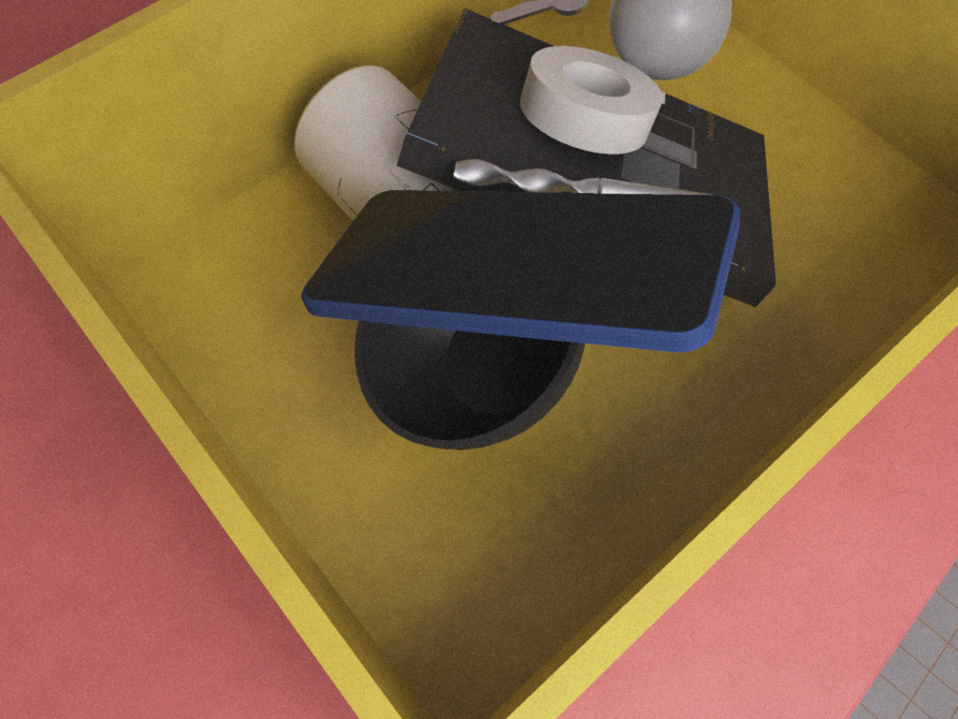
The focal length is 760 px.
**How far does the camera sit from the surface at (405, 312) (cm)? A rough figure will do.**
It's about 26 cm away.

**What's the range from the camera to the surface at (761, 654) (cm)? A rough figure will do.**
It's about 32 cm away.

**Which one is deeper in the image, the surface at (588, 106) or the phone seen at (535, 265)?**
It's the surface at (588, 106).

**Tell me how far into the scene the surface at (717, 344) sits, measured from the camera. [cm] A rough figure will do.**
Estimated at 38 cm.

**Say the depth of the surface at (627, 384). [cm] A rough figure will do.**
It's roughly 37 cm from the lens.

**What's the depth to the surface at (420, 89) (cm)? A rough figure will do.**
About 44 cm.

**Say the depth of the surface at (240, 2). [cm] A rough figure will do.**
33 cm from the camera.

